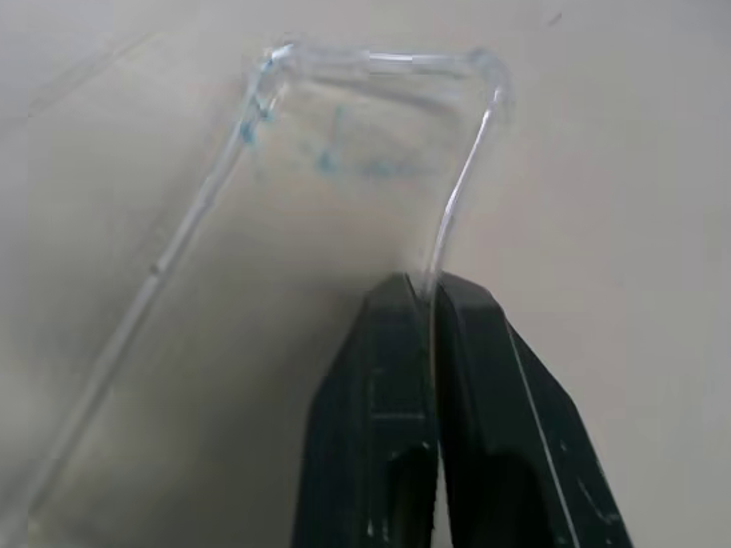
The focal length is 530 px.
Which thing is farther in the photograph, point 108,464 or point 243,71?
point 243,71

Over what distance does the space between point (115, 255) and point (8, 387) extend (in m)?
0.028

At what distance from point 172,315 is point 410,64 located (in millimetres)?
73

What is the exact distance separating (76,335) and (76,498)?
0.026 m

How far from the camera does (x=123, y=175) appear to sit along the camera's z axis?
10.9 cm

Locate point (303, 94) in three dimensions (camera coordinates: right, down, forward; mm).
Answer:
(-13, -39, 114)

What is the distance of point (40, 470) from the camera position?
8.3 centimetres

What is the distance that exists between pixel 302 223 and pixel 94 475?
0.055 metres

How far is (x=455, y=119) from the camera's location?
0.111 metres

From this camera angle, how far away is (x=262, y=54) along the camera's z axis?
0.119 metres

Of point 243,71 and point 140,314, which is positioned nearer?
point 140,314

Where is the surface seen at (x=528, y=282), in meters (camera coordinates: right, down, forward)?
(0.030, 0.001, 0.097)

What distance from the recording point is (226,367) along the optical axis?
90 millimetres

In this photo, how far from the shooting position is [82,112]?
11.7 cm

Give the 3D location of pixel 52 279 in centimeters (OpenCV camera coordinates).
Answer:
(-5.6, 0.1, 9.4)

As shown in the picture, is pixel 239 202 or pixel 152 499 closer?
pixel 152 499

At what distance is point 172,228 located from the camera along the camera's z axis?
10.1cm

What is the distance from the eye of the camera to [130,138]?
0.114 m

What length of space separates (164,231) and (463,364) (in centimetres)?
6.3

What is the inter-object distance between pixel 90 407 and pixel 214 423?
0.020 meters

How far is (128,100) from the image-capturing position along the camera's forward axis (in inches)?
4.67
